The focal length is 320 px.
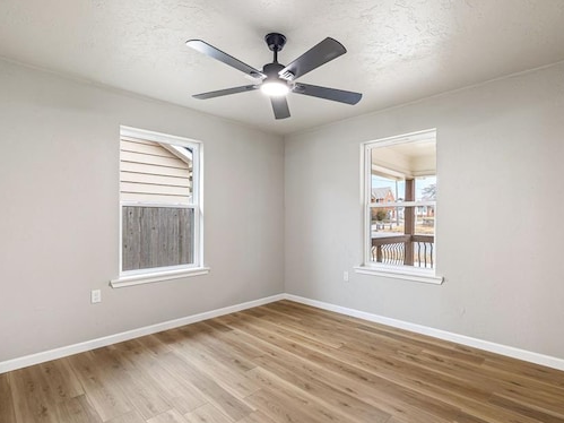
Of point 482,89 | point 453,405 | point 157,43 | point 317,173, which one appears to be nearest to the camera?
point 453,405

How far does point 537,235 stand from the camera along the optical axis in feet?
8.47

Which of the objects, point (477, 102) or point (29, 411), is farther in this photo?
point (477, 102)

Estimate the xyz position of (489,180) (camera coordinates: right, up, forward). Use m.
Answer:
(2.00, 0.29, 2.89)

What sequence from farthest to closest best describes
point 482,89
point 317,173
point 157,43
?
point 317,173, point 482,89, point 157,43

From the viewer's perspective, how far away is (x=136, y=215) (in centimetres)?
359

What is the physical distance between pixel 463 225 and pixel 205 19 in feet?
9.42

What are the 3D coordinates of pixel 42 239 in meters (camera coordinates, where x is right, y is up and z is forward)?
(-2.10, -0.25, 2.94)

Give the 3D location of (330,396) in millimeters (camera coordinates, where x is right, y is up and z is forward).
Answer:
(352, -1319, 2179)

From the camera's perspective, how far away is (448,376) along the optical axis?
7.84 feet

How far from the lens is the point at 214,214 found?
4142 mm

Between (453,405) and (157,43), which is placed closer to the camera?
(453,405)

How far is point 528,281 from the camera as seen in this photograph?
2.62 m

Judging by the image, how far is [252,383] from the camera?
239 centimetres

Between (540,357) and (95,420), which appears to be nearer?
(95,420)

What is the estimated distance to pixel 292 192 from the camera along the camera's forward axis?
4865 millimetres

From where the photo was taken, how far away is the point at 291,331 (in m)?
3.47

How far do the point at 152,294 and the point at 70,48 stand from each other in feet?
7.83

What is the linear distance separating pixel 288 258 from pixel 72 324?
2776 mm

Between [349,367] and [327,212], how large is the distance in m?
2.20

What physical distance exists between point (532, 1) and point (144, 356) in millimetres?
3944

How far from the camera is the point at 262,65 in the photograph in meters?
2.76

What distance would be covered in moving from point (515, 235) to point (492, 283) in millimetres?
496
